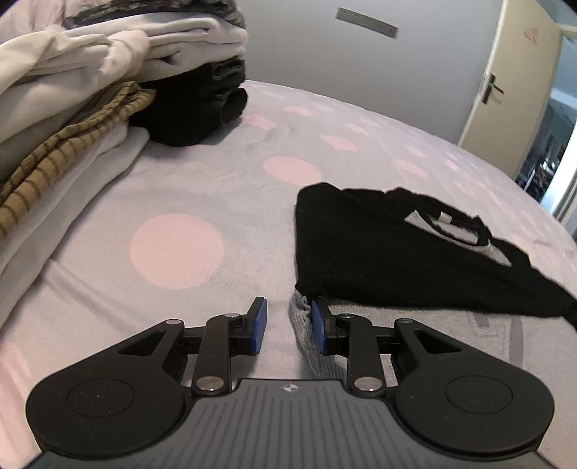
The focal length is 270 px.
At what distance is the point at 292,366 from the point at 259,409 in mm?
89

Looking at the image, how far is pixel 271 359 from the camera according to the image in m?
0.136

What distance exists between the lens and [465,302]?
0.644ft

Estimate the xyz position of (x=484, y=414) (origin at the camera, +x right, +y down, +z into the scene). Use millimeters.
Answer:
(44, 40, 39)

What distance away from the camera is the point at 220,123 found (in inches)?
12.62

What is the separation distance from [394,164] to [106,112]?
1.482ft

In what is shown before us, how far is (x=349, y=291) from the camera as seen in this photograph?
16.6 cm

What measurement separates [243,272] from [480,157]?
2.307 metres

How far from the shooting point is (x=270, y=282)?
0.180 metres

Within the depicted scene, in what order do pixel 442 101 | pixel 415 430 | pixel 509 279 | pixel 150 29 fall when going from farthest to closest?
pixel 442 101
pixel 509 279
pixel 150 29
pixel 415 430

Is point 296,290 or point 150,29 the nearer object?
point 296,290

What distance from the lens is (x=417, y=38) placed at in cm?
133.4

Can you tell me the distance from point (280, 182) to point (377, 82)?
1757mm

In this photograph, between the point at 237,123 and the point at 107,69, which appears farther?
the point at 237,123

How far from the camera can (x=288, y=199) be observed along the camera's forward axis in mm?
267

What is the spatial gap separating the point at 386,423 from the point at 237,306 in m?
0.125

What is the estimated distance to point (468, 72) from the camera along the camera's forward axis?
1.388 meters

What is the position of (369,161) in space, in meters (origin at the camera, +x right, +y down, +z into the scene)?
(0.133, -0.131, 0.424)

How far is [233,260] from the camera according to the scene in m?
0.187

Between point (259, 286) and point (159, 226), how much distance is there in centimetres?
9.5

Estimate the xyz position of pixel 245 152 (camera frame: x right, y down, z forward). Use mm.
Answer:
(-58, -112, 330)

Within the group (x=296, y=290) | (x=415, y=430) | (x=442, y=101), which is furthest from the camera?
(x=442, y=101)

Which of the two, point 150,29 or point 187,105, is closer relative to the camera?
point 150,29
